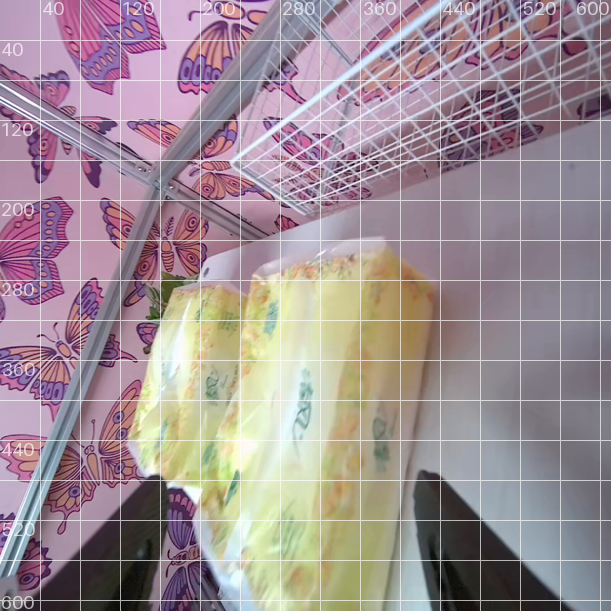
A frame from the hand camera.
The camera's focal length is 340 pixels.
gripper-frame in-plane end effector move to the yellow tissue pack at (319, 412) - 0.4 inches right, 0.1 inches up
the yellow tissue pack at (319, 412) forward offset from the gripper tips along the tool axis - 1.1 inches
